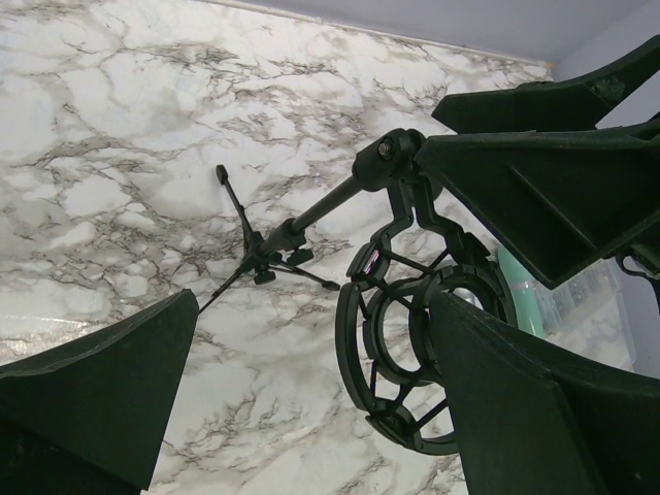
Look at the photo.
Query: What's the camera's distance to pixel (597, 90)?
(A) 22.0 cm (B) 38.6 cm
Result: (A)
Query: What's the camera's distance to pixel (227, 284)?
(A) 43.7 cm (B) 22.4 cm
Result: (A)
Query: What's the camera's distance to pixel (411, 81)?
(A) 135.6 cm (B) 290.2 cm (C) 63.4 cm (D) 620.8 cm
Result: (C)
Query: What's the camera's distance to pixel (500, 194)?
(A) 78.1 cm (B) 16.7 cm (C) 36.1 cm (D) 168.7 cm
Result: (B)
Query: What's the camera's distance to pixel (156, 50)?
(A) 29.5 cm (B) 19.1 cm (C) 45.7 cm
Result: (C)
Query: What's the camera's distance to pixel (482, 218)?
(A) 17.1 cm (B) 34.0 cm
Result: (A)
